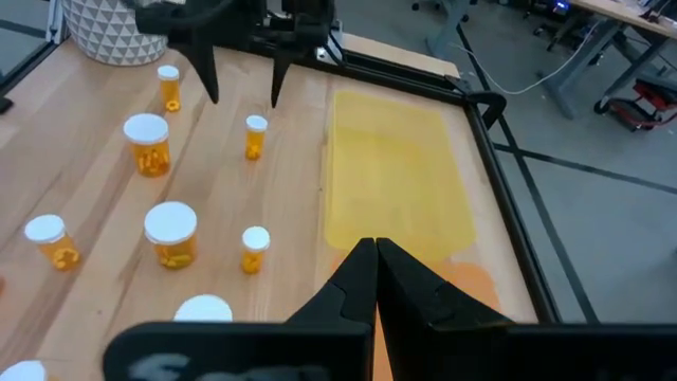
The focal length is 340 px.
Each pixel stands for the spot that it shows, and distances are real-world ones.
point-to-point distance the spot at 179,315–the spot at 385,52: 68.5 cm
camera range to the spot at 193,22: 32.0 cm
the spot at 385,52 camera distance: 76.8 cm
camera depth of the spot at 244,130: 51.3 cm
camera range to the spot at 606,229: 198.8 cm
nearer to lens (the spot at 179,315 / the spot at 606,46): the spot at 179,315
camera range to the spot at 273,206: 44.3 cm
